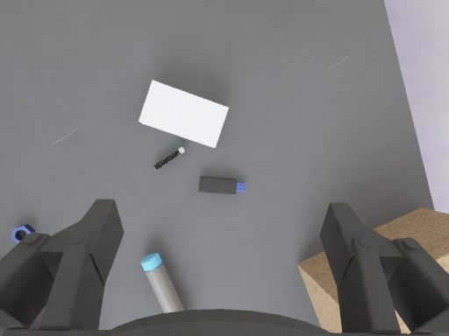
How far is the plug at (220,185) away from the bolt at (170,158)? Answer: 1.8 inches
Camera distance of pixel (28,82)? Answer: 8.8 inches
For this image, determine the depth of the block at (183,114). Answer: 8.7 inches
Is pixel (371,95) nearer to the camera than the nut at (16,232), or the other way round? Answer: The nut at (16,232)
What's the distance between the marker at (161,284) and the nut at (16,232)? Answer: 4.6 inches
